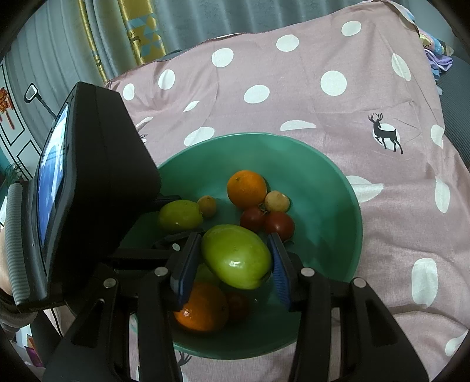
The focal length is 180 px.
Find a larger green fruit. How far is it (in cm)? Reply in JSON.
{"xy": [237, 256], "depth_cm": 9.1}
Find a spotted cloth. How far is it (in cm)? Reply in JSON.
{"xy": [345, 83], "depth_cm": 30.8}
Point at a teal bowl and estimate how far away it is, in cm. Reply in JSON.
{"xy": [325, 212], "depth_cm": 15.5}
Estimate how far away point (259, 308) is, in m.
0.139
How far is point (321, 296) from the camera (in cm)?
5.8
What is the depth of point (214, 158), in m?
0.212
